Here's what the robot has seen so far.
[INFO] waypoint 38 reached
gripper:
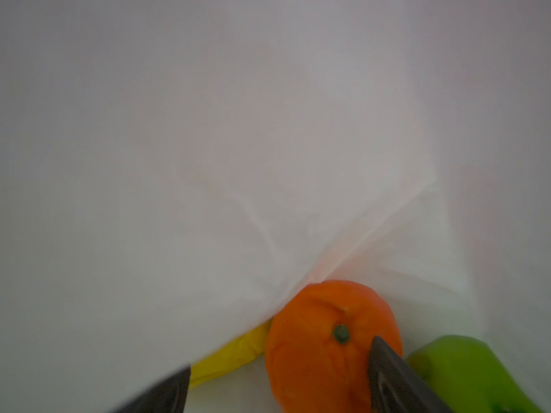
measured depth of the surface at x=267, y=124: 11 inches
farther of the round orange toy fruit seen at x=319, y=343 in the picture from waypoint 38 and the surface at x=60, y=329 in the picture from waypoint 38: the surface at x=60, y=329 in the picture from waypoint 38
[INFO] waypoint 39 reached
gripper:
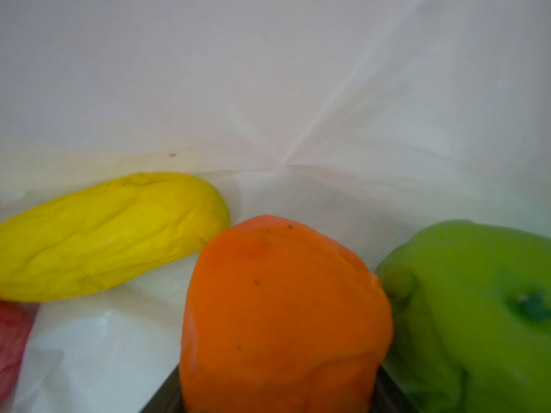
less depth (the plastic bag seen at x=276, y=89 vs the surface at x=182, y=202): the surface at x=182, y=202
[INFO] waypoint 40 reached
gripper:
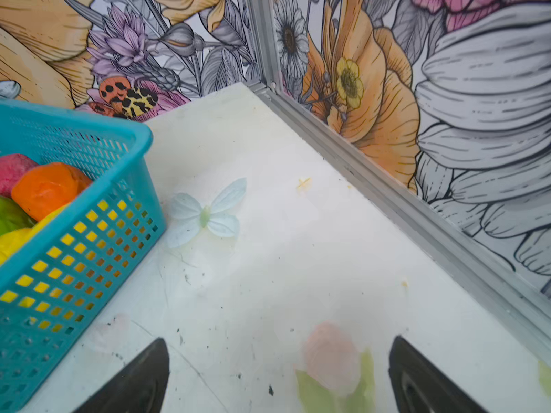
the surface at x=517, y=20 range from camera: 6 inches
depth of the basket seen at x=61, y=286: 7 inches
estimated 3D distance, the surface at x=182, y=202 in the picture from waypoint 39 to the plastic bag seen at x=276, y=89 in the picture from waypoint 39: 5 inches
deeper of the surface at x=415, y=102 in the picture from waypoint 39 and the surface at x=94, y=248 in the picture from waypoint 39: the surface at x=415, y=102 in the picture from waypoint 39
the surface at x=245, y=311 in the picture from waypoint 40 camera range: 8 inches
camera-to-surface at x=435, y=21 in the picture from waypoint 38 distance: 11 inches
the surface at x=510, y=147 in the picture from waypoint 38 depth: 10 inches
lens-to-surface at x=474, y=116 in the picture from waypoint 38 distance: 10 inches
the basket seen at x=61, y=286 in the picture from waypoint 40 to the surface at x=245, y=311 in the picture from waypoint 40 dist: 6 inches
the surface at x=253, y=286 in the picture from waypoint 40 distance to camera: 8 inches
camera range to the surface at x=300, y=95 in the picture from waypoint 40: 19 inches
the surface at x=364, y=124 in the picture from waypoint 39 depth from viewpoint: 7 inches
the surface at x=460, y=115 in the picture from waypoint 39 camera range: 6 inches
